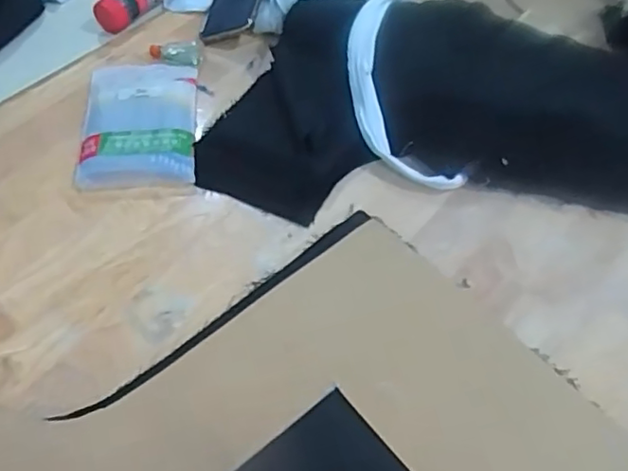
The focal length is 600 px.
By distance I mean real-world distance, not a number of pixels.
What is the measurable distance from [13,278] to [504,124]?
1.509 feet

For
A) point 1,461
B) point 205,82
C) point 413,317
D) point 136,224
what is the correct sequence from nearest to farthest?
point 1,461 → point 413,317 → point 136,224 → point 205,82

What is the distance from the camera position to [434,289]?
502 millimetres

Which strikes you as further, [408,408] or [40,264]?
[40,264]

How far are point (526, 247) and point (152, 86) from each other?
40.7cm

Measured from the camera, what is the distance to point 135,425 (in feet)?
1.403

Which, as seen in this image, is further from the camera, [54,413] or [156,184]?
[156,184]

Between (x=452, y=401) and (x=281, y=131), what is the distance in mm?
293

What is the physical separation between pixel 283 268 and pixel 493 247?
186 mm

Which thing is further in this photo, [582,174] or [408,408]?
[582,174]

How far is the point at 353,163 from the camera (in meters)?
0.580

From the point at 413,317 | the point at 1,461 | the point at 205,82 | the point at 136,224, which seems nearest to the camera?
the point at 1,461

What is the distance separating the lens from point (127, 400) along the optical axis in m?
0.438

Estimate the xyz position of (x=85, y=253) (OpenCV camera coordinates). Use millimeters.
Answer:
(-203, 16, 530)

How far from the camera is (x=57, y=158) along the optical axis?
595mm

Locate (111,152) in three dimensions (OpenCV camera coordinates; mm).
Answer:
(-199, -82, 582)

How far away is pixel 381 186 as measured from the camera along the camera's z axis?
0.574 meters

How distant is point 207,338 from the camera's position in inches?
18.45

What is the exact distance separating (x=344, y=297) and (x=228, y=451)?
147 mm

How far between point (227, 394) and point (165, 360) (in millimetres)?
58

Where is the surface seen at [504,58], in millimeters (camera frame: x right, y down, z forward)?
(182, -170, 578)

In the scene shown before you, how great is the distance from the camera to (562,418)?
1.438 feet

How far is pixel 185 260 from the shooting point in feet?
1.743
